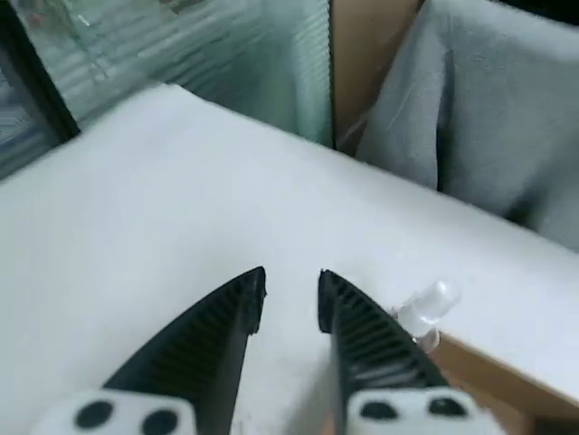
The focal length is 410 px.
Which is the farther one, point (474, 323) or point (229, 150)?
point (229, 150)

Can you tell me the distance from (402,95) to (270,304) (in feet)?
0.87

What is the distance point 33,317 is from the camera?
40.8 centimetres

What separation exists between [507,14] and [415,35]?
0.282 feet

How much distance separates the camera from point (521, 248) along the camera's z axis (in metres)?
0.41

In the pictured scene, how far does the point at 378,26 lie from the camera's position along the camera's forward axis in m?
1.01

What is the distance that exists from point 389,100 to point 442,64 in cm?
8.1

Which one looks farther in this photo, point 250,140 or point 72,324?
point 250,140

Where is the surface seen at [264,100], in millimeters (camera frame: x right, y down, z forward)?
(-75, -268, 929)

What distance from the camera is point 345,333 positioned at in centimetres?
9.9

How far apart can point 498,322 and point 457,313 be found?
0.04 meters

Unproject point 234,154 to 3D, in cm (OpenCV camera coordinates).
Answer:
(-8.2, -8.3, 53.6)

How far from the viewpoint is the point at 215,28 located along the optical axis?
2.413 ft

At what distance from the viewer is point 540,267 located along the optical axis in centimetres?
39.8

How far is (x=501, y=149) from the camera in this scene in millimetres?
403

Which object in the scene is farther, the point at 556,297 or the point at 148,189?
the point at 148,189

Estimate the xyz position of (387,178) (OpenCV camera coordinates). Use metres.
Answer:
(0.107, -0.046, 0.484)

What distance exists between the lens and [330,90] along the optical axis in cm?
100.5

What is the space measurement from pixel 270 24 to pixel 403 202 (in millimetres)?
547

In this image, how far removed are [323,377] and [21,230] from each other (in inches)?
15.45

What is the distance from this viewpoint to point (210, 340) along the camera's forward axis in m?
0.10
